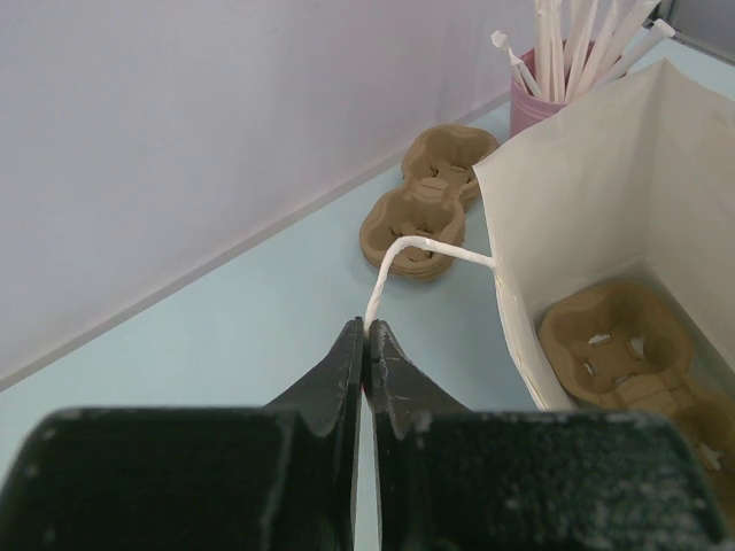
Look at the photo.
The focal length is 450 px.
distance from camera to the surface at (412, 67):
57.1 cm
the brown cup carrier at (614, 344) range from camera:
40.5 cm
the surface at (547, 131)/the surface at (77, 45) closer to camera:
the surface at (547, 131)
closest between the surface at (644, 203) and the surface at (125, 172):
the surface at (644, 203)
